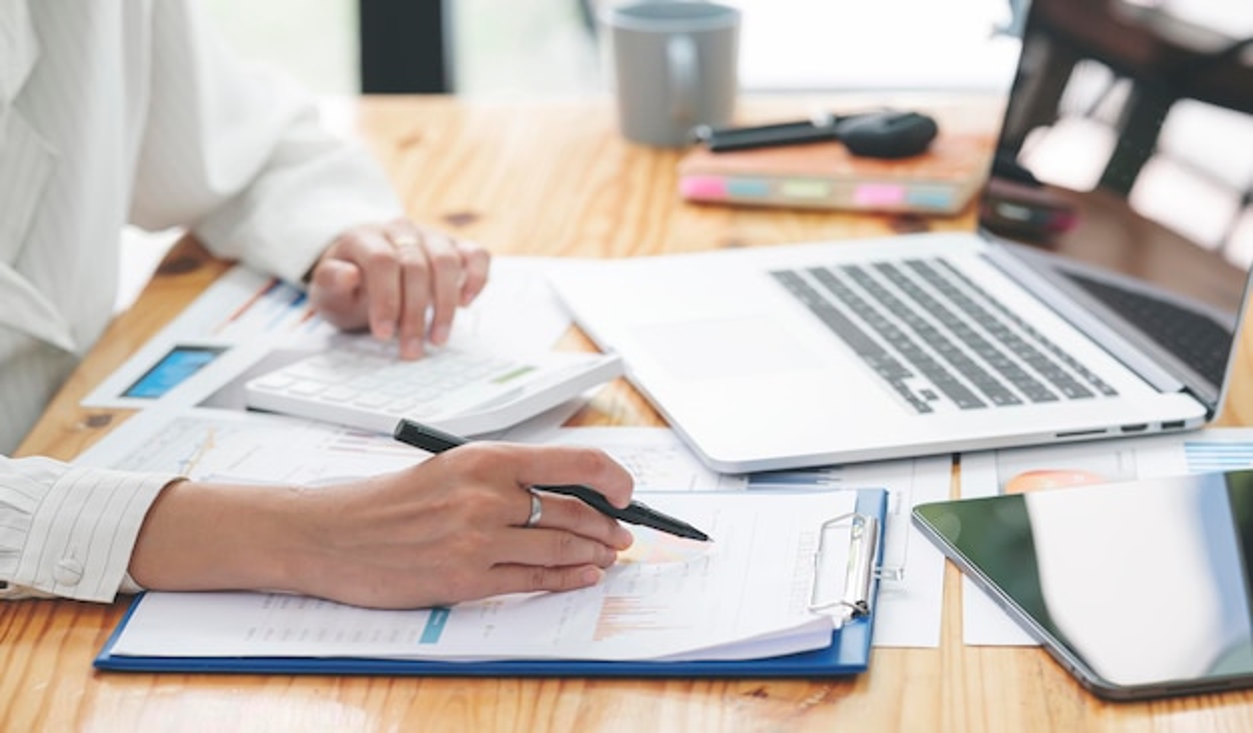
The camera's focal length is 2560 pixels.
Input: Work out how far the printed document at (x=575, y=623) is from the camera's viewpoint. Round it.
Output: about 103 centimeters
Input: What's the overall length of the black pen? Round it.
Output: about 14 centimeters
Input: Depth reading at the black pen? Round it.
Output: about 106 centimeters
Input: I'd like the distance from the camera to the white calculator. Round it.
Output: about 123 centimeters
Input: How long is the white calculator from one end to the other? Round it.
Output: about 18 centimeters
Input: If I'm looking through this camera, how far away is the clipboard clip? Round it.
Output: about 104 centimeters
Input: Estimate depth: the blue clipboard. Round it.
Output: about 100 centimeters
